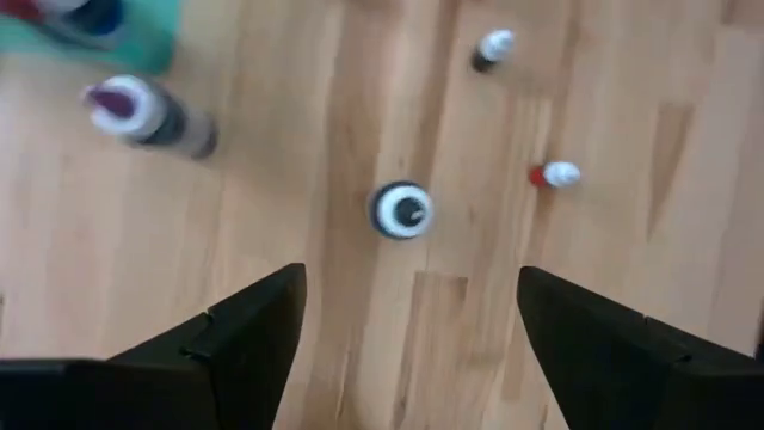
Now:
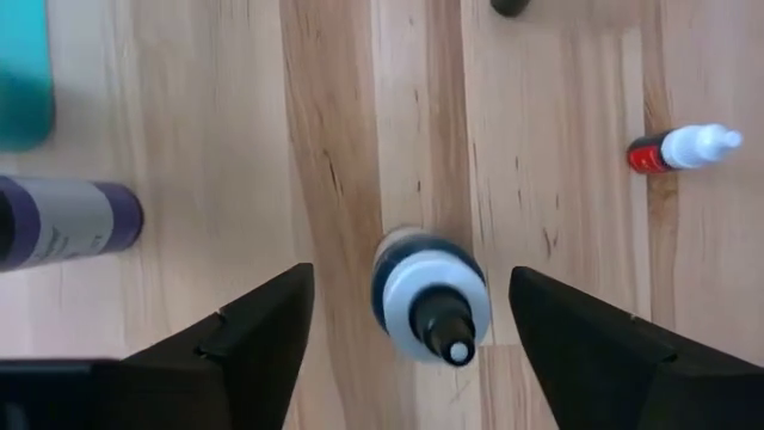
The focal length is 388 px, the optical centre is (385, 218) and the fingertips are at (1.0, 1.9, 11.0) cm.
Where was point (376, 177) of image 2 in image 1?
[376, 153]
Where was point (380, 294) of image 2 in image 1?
[370, 213]
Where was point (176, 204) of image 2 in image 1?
[242, 136]
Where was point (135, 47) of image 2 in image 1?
[238, 32]
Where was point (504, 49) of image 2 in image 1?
[471, 92]
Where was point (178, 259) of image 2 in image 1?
[235, 174]
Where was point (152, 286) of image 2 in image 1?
[214, 190]
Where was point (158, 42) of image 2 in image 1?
[255, 30]
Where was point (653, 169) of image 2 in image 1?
[540, 183]
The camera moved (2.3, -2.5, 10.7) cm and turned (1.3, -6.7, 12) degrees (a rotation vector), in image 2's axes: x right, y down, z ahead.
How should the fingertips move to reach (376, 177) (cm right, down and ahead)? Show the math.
Same point in image 1: (376, 153)
Lens distortion: small
Without the rotation = (376, 153) rotated by (-1.3, 6.7, -12) degrees = (409, 160)
Disparity in x = 409 - 376 = 33 px
Pixels from centre = 409 - 385 = 24 px
Depth = (focal length * move right - pixels from centre * move ahead) / disparity = (388 * 2.3 - 24 * 10.7) / 33 = (892.4 - 256.8) / 33 = 635.6 / 33 = 19.3 cm
Right of the camera = (x - centre x) * depth / focal length = (376 - 385) * 19.3 / 388 = -0.4 cm
Down from the camera = (y - centre y) * depth / focal length = (177 - 218) * 19.3 / 388 = -2.0 cm
Offset = (right, down, depth) - fingertips = (-0.4, -2.0, 19.3) - (1.0, 1.9, 11.0) = (-1.4, -3.9, 8.3) cm
Between the fingers? no
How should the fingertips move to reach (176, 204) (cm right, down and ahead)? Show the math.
Same point in image 1: (242, 136)
Lens distortion: small
Without the rotation = (242, 136) rotated by (-1.3, 6.7, -12) degrees = (279, 174)
Disparity in x = 279 - 176 = 103 px
Pixels from centre = 279 - 385 = -106 px
Depth = (focal length * move right - pixels from centre * move ahead) / disparity = (388 * 2.3 - (-106) * 10.7) / 103 = (892.4 - (-1134.2)) / 103 = 2026.6 / 103 = 19.7 cm
Right of the camera = (x - centre x) * depth / focal length = (176 - 385) * 19.7 / 388 = -10.6 cm
Down from the camera = (y - centre y) * depth / focal length = (204 - 218) * 19.7 / 388 = -0.7 cm
Offset = (right, down, depth) - fingertips = (-10.6, -0.7, 19.7) - (1.0, 1.9, 11.0) = (-11.6, -2.6, 8.7) cm
Between the fingers? no
